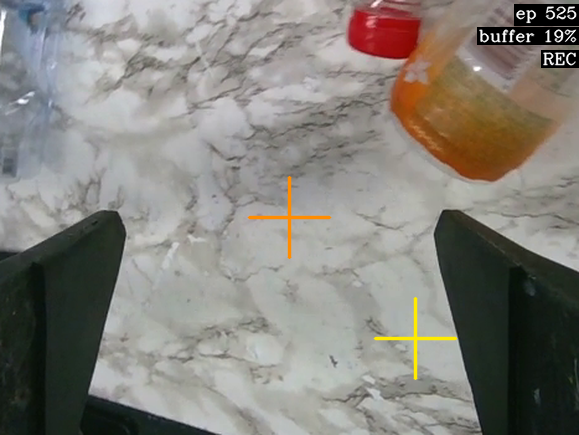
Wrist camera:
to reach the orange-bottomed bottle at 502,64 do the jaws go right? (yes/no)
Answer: yes
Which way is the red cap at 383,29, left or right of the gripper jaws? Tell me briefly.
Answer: The answer is right.
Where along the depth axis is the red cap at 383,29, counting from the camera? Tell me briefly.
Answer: Approximately 22.7 centimeters.
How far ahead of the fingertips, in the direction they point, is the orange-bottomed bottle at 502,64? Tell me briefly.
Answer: Around 6.3 centimeters to go.
